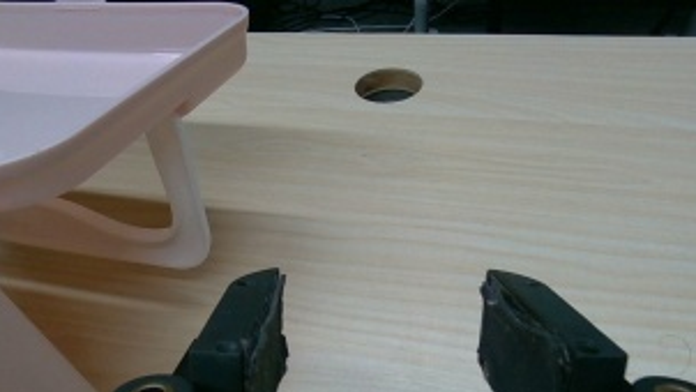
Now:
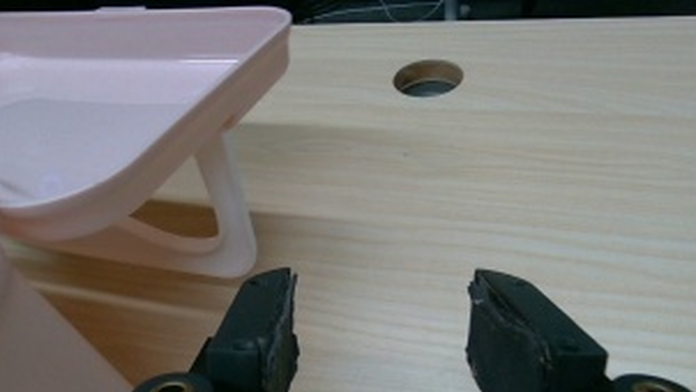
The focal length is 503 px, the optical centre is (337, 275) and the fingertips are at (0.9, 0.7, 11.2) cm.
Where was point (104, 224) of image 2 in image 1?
[46, 198]
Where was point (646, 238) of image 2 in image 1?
[589, 236]
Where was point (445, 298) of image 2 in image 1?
[398, 291]
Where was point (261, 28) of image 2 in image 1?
[218, 22]
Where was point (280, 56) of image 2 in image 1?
[237, 48]
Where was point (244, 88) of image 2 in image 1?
[199, 76]
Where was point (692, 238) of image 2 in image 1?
[631, 236]
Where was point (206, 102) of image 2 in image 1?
[157, 84]
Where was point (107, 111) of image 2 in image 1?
[62, 100]
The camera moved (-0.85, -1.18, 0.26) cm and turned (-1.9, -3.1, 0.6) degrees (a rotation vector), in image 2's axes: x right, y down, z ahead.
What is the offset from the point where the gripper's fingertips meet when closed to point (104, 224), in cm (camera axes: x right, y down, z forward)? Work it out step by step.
Match in image 1: (46, 198)
Lens distortion: small
Without the rotation = (46, 198) rotated by (1.9, 3.1, -0.6) degrees = (79, 186)
Shift in y = 186 − 224 = -38 px
Pixels from centre = 186 − 275 = -89 px
Depth = (focal length × move down − pixels from centre × move ahead) / shift = (503 × (-1.18) − (-89) × 0.26) / (-38) = (-593.54 − (-23.14)) / (-38) = -570.4 / (-38) = 15.0 cm
Right of the camera = (x − centre x) × depth / focal length = (104 − 337) × 15.0 / 503 = -6.9 cm
Down from the camera = (y − centre y) × depth / focal length = (224 − 275) × 15.0 / 503 = -1.5 cm
From the fingertips = (right, down, depth) − fingertips = (-6.9, -1.5, 15.0) − (0.9, 0.7, 11.2) = (-7.8, -2.2, 3.8) cm
Between the fingers? no
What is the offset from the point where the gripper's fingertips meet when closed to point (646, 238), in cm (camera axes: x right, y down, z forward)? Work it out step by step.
Match in image 1: (589, 236)
Lens distortion: small
Without the rotation = (589, 236) rotated by (1.9, 3.1, -0.6) degrees = (624, 215)
Shift in y = 215 − 238 = -23 px
Pixels from centre = 215 − 275 = -60 px
Depth = (focal length × move down − pixels from centre × move ahead) / shift = (503 × (-1.18) − (-60) × 0.26) / (-23) = (-593.54 − (-15.6)) / (-23) = -577.94 / (-23) = 25.1 cm
Right of the camera = (x − centre x) × depth / focal length = (646 − 337) × 25.1 / 503 = 15.4 cm
Down from the camera = (y − centre y) × depth / focal length = (238 − 275) × 25.1 / 503 = -1.8 cm
From the fingertips = (right, down, depth) − fingertips = (15.4, -1.8, 25.1) − (0.9, 0.7, 11.2) = (14.5, -2.5, 13.9) cm
Between the fingers? no
